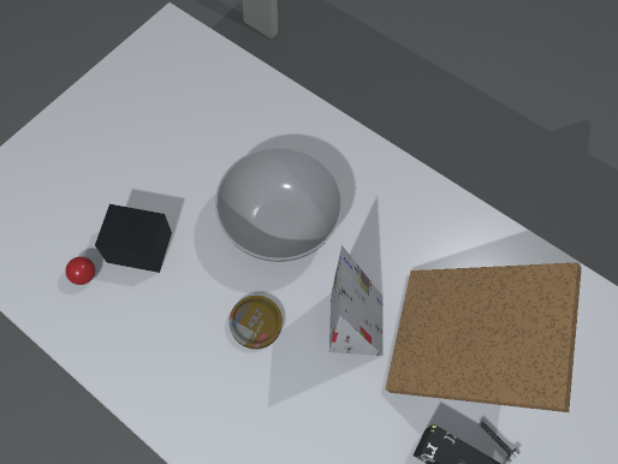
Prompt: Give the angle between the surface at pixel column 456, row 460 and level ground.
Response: 0°

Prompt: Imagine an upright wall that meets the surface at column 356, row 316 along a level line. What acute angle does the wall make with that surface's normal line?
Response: 67°

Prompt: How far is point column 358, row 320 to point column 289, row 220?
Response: 222 millimeters

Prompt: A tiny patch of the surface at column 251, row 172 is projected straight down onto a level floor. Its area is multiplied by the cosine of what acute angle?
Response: 61°

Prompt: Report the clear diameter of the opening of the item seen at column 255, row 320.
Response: 63 millimeters

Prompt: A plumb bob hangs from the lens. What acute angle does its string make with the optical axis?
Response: 25°

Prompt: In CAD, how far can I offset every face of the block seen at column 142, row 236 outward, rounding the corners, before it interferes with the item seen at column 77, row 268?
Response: 15 millimeters

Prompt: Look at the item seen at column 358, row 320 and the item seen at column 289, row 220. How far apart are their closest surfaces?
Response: 45 millimeters

